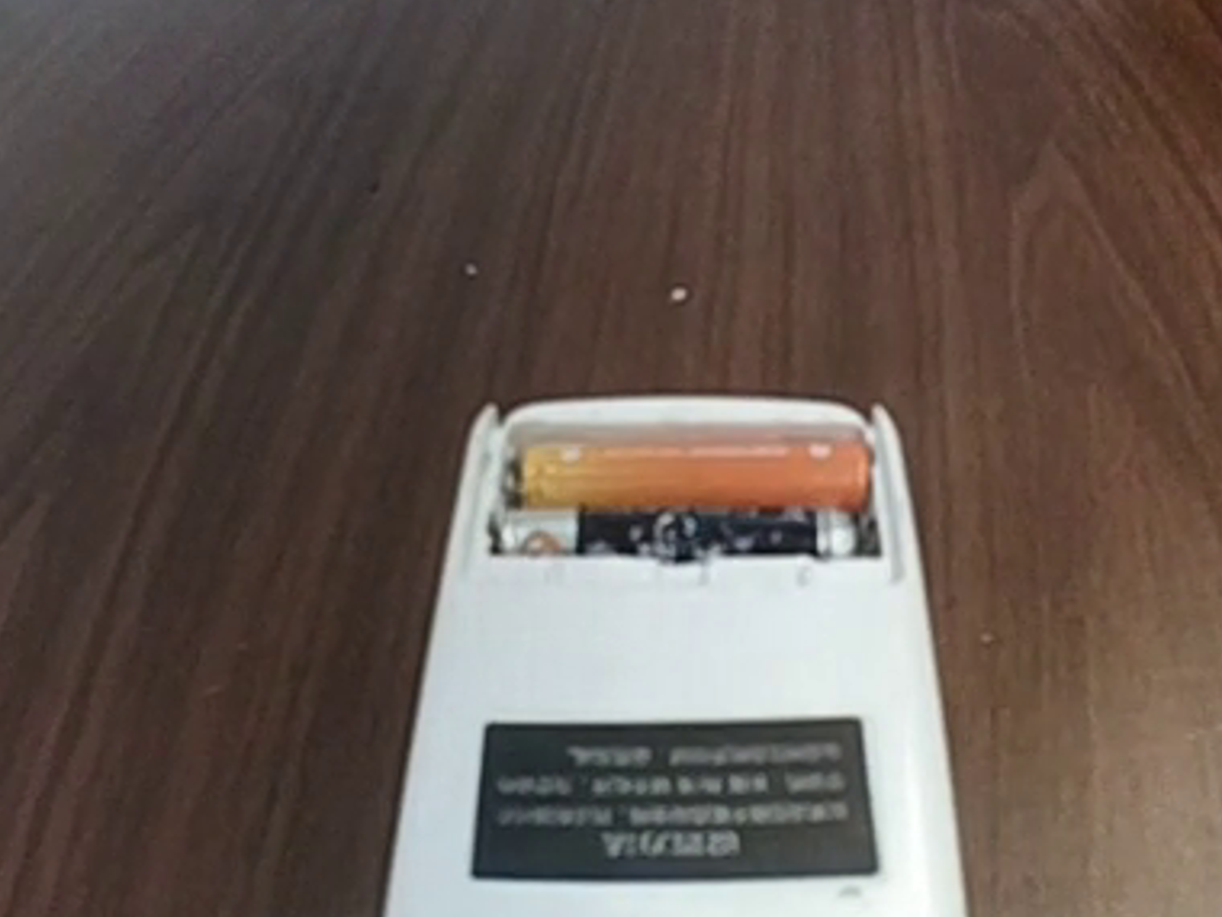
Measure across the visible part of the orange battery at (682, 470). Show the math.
Real size ≈ 4.2 cm
Edge pixels: (522, 469), (870, 473)
Apparent size = sqrt((870 - 522)^2 + (473 - 469)^2) = 348 px
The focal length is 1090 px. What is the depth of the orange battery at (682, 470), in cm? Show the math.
Distance = focal length * real size / apparent size = 1090 * 4.2 / 348 = 13.2 cm
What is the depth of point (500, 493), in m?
0.129
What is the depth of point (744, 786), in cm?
9.8
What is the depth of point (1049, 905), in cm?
10.6
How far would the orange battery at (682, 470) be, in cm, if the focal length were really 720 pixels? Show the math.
Distance = focal length * real size / apparent size = 720 * 4.2 / 348 = 8.7 cm
